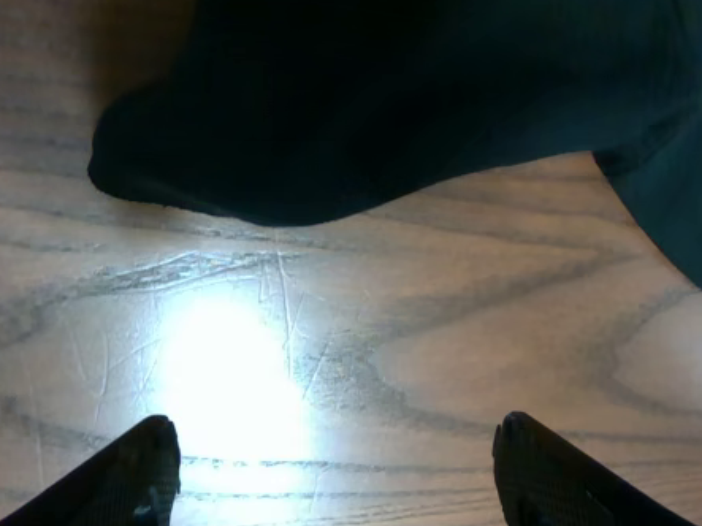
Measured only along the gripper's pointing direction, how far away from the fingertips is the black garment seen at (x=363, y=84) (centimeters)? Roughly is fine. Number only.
7

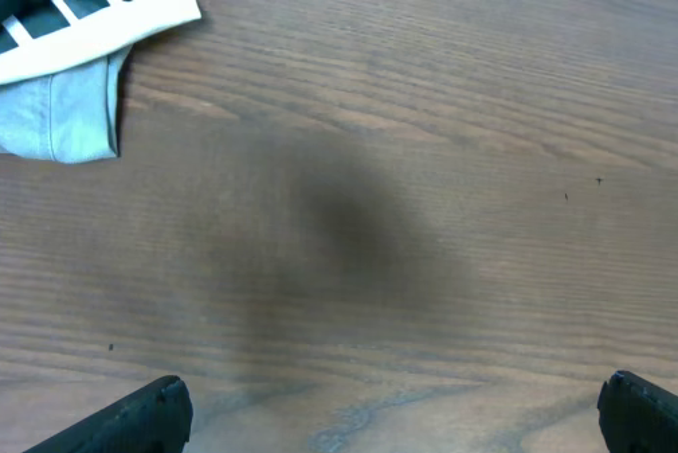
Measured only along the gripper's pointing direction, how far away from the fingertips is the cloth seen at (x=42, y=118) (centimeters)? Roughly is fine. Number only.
20

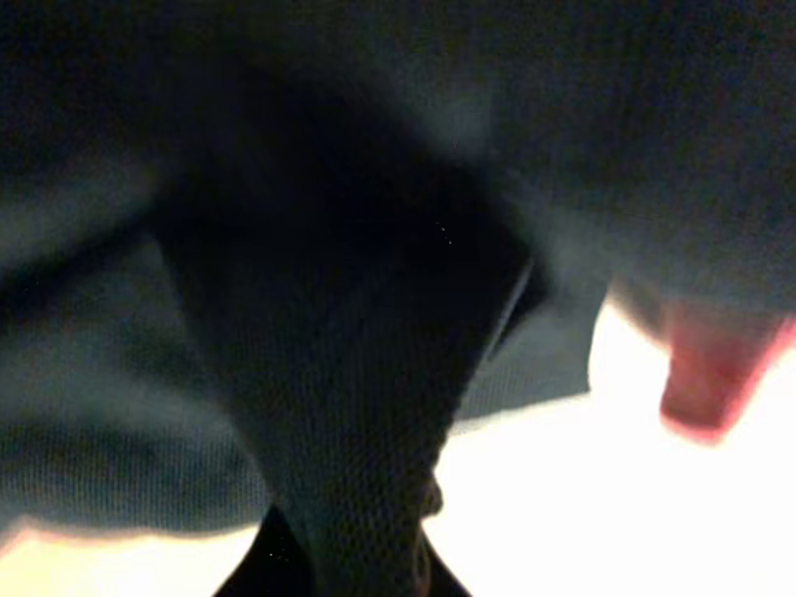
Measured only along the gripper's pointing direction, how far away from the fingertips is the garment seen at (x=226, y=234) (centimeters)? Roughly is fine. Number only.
3

